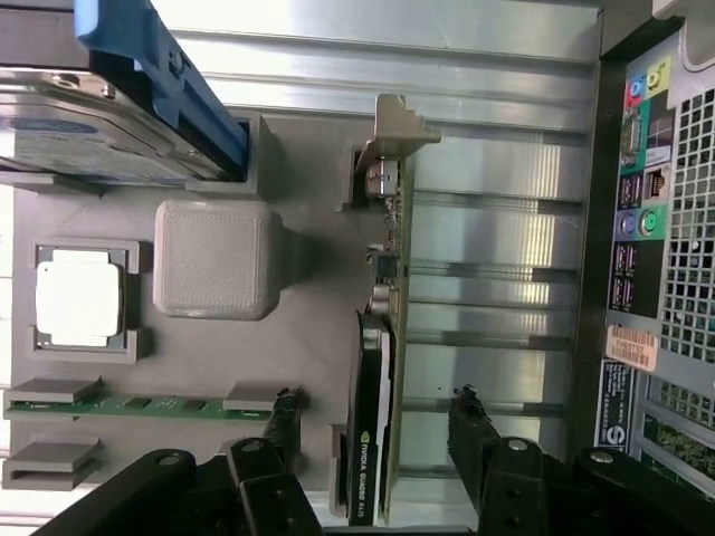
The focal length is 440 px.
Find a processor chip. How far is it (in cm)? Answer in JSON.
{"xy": [78, 300], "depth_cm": 22.6}
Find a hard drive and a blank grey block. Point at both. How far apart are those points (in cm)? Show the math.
Hard drive: at (101, 122), depth ≈ 12.2 cm
Blank grey block: at (216, 259), depth ≈ 10.3 cm
Gap in the image plane ≈ 5.5 cm
Depth gap = 12.2 − 10.3 = 1.9 cm
Distance = √(gap in the image plane² + depth gap²) = √(5.5² + 1.9²) = 5.8 cm
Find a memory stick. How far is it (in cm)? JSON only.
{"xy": [134, 404], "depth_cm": 22.8}
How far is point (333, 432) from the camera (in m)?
0.239
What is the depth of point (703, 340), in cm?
17.4
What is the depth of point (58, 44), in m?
0.091
